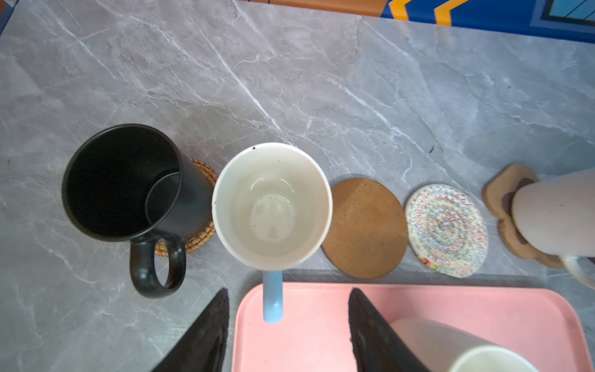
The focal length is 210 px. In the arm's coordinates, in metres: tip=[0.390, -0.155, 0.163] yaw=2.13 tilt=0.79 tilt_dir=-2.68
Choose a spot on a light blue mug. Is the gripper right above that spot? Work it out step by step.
Light blue mug: pixel (272, 206)
Spot straight below the gripper: (281, 287)
Gap right in the image ≈ -0.006 m
Gap up in the image ≈ 0.070 m
Image right, in the arm's axes = (cos(yaw), sin(yaw)) = (cos(2.13), sin(2.13)) = (-0.531, 0.848)
Image up, in the arm's axes = (-sin(yaw), cos(yaw)) = (-0.848, -0.531)
Move = gap right × image right + gap up × image up = -0.006 × (-0.531, 0.848) + 0.070 × (-0.848, -0.531) = (-0.056, -0.042) m
Target = tip + move = (0.390, -0.155) + (-0.056, -0.042) = (0.334, -0.197) m
Length of the move = √((-0.056)² + (-0.042)²) = 0.070 m
Lined up (within 0.02 m)? 0.070 ≥ 0.02, so no
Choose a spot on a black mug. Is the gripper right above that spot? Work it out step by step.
Black mug: pixel (122, 180)
Spot straight below the gripper: (281, 287)
Gap right in the image ≈ -0.142 m
Gap up in the image ≈ 0.081 m
Image right, in the arm's axes = (cos(yaw), sin(yaw)) = (cos(2.13), sin(2.13)) = (-0.531, 0.848)
Image up, in the arm's axes = (-sin(yaw), cos(yaw)) = (-0.848, -0.531)
Move = gap right × image right + gap up × image up = -0.142 × (-0.531, 0.848) + 0.081 × (-0.848, -0.531) = (0.007, -0.163) m
Target = tip + move = (0.390, -0.155) + (0.007, -0.163) = (0.397, -0.318) m
Length of the move = √(0.007² + (-0.163)²) = 0.163 m
Lined up (within 0.02 m)? 0.163 ≥ 0.02, so no
